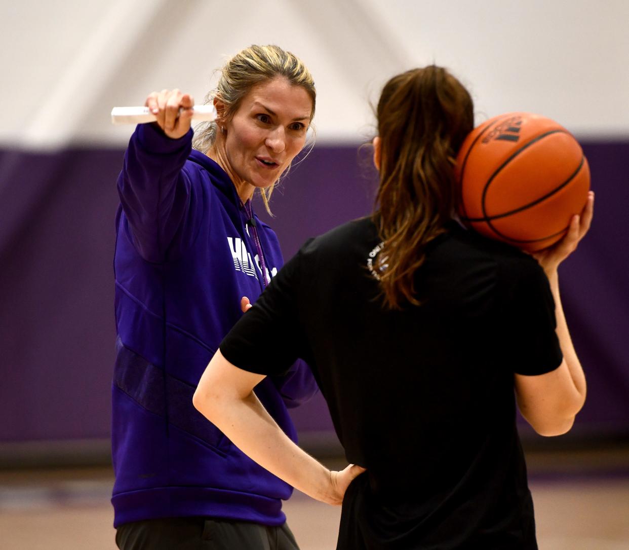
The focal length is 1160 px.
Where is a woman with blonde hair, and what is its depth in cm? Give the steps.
Position in the image: (199, 306)
Edges: (180, 548), (233, 57)
Span in pixels = sqrt((233 - 180)^2 + (548 - 57)^2) = 494 px
Physical span: about 97.3 cm
Depth = focal length * physical span / span in pixels = 1160 * 97.3 / 494 = 228.5 cm
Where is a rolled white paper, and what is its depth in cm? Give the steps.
Position in the image: (150, 117)
Edges: (111, 116), (215, 112)
Span in pixels = sqrt((215 - 111)^2 + (116 - 112)^2) = 104 px
Physical span: about 18.6 cm
Depth = focal length * physical span / span in pixels = 1160 * 18.6 / 104 = 207.5 cm
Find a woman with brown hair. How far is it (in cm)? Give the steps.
Position in the image: (413, 349)
Edges: (405, 549), (420, 70)
Span in pixels = sqrt((420 - 405)^2 + (549 - 70)^2) = 479 px
Physical span: about 76.4 cm
Depth = focal length * physical span / span in pixels = 1160 * 76.4 / 479 = 185.0 cm
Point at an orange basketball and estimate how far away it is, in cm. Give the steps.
Position in the image: (520, 179)
Edges: (496, 116), (547, 246)
Span in pixels = sqrt((547 - 496)^2 + (246 - 116)^2) = 140 px
Physical span: about 22.1 cm
Depth = focal length * physical span / span in pixels = 1160 * 22.1 / 140 = 183.1 cm
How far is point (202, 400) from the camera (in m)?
1.982
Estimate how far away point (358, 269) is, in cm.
187.3
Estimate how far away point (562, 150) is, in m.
1.849
